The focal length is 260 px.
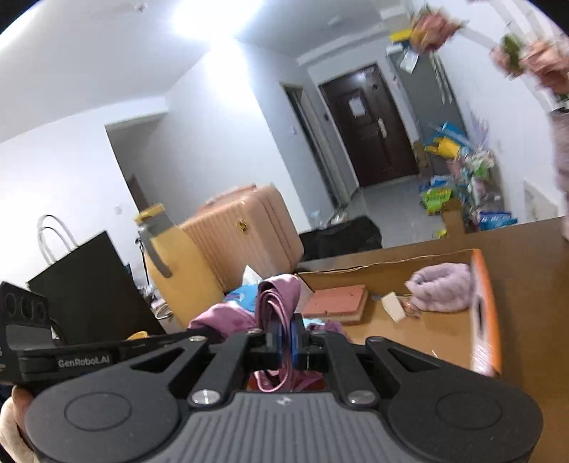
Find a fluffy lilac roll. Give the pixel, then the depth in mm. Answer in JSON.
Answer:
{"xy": [441, 289], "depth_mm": 315}

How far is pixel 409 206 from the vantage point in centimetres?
295.1

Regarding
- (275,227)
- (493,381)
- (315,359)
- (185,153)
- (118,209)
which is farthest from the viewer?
(185,153)

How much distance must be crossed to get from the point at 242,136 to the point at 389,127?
2.648 meters

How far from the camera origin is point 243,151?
2.853 metres

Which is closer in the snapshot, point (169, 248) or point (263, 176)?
point (169, 248)

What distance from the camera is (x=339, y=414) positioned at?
0.164 feet

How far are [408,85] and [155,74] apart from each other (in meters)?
2.847

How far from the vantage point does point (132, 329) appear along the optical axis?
56.2 centimetres

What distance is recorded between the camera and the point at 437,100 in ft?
6.701

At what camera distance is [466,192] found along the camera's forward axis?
174.6 centimetres

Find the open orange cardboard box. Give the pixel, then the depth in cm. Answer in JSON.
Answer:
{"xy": [485, 321], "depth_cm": 21.5}

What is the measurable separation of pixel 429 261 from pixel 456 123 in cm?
268.3

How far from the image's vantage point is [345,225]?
1215mm

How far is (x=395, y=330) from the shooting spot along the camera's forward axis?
0.349 metres

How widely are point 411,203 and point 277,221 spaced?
291.5 cm

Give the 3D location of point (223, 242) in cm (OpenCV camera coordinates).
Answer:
(-14.9, -3.5, 62.7)

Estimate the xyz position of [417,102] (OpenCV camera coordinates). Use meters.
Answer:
(1.373, -1.608, 2.161)

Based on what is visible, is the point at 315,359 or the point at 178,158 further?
the point at 178,158
